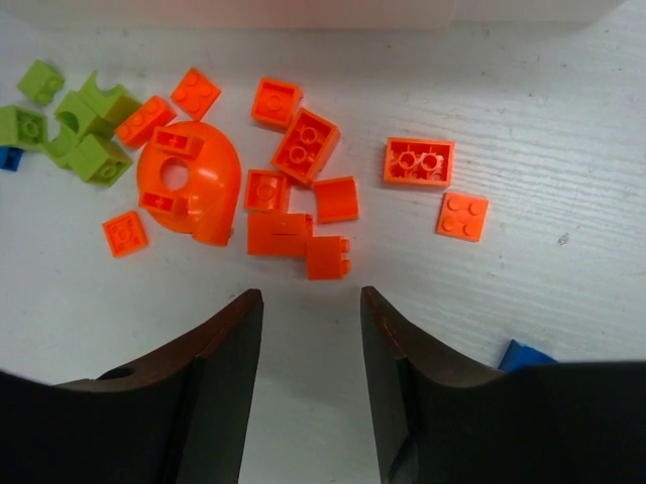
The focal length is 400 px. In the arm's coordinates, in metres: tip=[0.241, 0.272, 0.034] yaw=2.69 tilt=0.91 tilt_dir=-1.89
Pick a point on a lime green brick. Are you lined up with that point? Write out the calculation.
Lime green brick: pixel (43, 81)
Going straight down, the gripper lands at: (317, 293)
Gap right in the image: about -0.117 m
Gap up in the image: about 0.091 m
Image right, in the arm's axes = (cos(yaw), sin(yaw)) = (cos(2.69), sin(2.69)) = (-0.900, 0.436)
Image up, in the arm's axes = (-sin(yaw), cos(yaw)) = (-0.436, -0.900)
Move = gap right * image right + gap up * image up = -0.117 * (-0.900, 0.436) + 0.091 * (-0.436, -0.900) = (0.066, -0.133) m
New position = tip + move = (0.241, 0.272) + (0.066, -0.133) = (0.307, 0.139) m
Distance to move = sqrt(0.066^2 + (-0.133)^2) = 0.148 m
Lined up (within 0.02 m)? 0.148 >= 0.02, so no
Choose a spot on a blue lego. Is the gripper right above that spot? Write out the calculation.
Blue lego: pixel (519, 357)
Going straight down, the gripper lands at: (317, 293)
Gap right in the image: about 0.074 m
Gap up in the image: about -0.023 m
Image right, in the arm's axes = (cos(yaw), sin(yaw)) = (cos(2.69), sin(2.69)) = (-0.900, 0.436)
Image up, in the arm's axes = (-sin(yaw), cos(yaw)) = (-0.436, -0.900)
Move = gap right * image right + gap up * image up = 0.074 * (-0.900, 0.436) + (-0.023) * (-0.436, -0.900) = (-0.057, 0.053) m
New position = tip + move = (0.241, 0.272) + (-0.057, 0.053) = (0.184, 0.325) m
Distance to move = sqrt((-0.057)^2 + 0.053^2) = 0.078 m
Lined up (within 0.02 m)? 0.078 >= 0.02, so no
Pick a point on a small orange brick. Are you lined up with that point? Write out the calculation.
Small orange brick: pixel (126, 237)
Going straight down, the gripper lands at: (317, 293)
Gap right in the image: about -0.083 m
Gap up in the image: about 0.024 m
Image right, in the arm's axes = (cos(yaw), sin(yaw)) = (cos(2.69), sin(2.69)) = (-0.900, 0.436)
Image up, in the arm's axes = (-sin(yaw), cos(yaw)) = (-0.436, -0.900)
Move = gap right * image right + gap up * image up = -0.083 * (-0.900, 0.436) + 0.024 * (-0.436, -0.900) = (0.064, -0.058) m
New position = tip + move = (0.241, 0.272) + (0.064, -0.058) = (0.305, 0.214) m
Distance to move = sqrt(0.064^2 + (-0.058)^2) = 0.086 m
Lined up (within 0.02 m)? 0.086 >= 0.02, so no
